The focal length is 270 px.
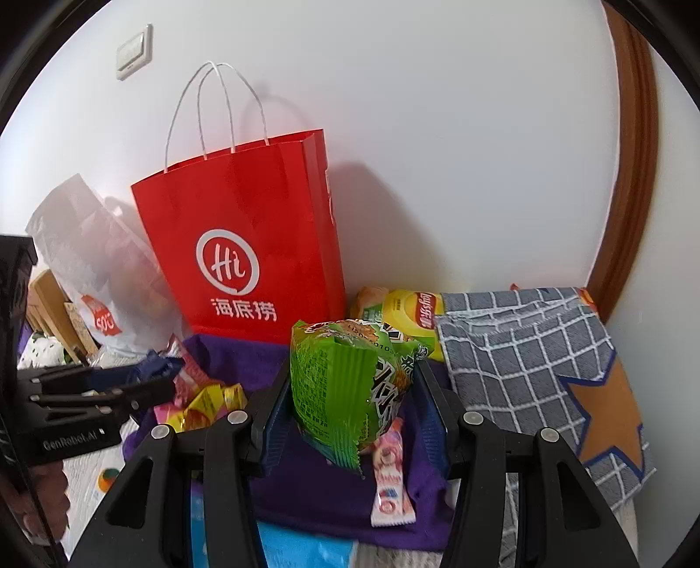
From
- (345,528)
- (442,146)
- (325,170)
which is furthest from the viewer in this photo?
(442,146)

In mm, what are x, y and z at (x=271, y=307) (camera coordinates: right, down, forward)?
(-96, 12, 299)

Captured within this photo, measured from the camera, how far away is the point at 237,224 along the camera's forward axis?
237mm

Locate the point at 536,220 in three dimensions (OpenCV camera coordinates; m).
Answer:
(0.272, -0.115, 0.327)

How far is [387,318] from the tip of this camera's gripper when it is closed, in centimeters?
21.8

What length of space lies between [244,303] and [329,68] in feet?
1.012

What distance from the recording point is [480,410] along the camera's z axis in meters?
0.221

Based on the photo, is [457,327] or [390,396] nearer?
[390,396]

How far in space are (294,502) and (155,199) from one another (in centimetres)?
34.7

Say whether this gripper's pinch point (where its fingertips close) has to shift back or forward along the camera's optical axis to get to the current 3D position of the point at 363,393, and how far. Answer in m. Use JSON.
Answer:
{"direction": "back", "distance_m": 0.057}

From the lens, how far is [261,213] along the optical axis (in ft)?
0.742

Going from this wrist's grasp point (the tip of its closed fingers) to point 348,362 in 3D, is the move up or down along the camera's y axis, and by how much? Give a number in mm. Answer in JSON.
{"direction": "up", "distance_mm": 19}

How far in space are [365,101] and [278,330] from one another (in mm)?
301

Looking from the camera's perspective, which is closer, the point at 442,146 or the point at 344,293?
the point at 442,146

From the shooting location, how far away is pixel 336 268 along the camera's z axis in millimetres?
332

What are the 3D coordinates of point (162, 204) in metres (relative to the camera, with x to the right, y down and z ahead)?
(-0.211, -0.101, 0.226)

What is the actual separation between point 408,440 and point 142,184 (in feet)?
1.289

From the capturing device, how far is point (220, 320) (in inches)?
12.95

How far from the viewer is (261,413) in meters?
0.075

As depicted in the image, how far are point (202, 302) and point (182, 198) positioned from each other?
14.4 centimetres

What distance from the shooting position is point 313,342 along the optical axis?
0.083m

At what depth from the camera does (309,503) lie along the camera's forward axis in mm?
202

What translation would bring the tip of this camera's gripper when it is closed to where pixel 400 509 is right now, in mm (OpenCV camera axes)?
(38, 149, 50)

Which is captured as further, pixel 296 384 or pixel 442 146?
pixel 442 146

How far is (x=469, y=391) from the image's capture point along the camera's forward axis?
235 mm

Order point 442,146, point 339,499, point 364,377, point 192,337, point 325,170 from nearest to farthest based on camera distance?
1. point 364,377
2. point 339,499
3. point 325,170
4. point 442,146
5. point 192,337

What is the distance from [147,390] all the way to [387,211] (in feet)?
1.088
